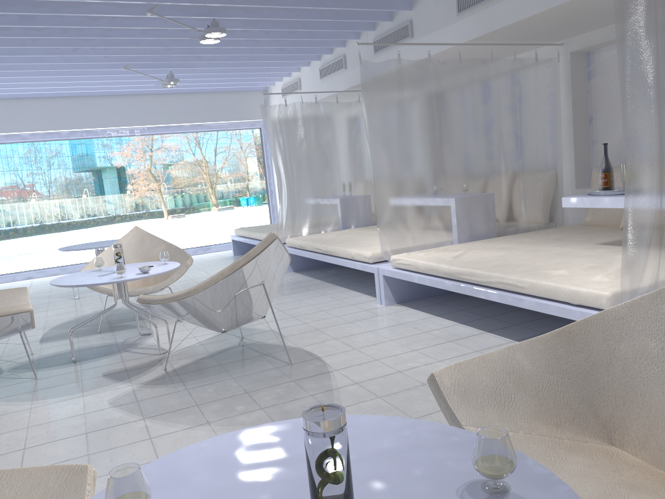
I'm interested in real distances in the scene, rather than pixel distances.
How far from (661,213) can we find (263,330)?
8.51 feet

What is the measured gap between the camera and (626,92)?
2.40 m

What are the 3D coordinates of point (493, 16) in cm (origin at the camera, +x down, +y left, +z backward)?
(-176, -122, -436)

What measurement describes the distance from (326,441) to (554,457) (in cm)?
92

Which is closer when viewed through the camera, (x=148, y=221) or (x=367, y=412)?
(x=367, y=412)

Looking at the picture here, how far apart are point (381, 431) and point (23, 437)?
216cm

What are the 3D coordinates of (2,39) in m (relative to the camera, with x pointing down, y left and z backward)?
(-1.88, 2.96, -5.16)

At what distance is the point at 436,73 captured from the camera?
4.53 m

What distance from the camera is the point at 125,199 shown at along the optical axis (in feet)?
32.9

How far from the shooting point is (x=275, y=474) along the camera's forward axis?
1010 millimetres

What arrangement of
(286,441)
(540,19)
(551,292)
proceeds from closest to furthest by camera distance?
(286,441) < (551,292) < (540,19)

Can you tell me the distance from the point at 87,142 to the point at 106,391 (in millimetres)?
7651

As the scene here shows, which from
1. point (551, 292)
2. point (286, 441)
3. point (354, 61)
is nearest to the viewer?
point (286, 441)

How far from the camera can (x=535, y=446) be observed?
1479mm

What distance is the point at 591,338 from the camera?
167 cm

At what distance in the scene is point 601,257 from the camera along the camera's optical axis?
3.34 metres

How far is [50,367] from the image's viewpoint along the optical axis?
12.1 ft

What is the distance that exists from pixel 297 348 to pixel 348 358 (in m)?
0.42

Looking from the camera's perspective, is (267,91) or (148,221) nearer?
(267,91)

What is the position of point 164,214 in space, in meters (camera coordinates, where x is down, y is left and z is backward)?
(-0.63, 3.01, -10.33)

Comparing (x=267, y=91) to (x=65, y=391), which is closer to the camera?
(x=65, y=391)

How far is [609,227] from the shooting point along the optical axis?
4679 mm

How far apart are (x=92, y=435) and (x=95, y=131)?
6.63m
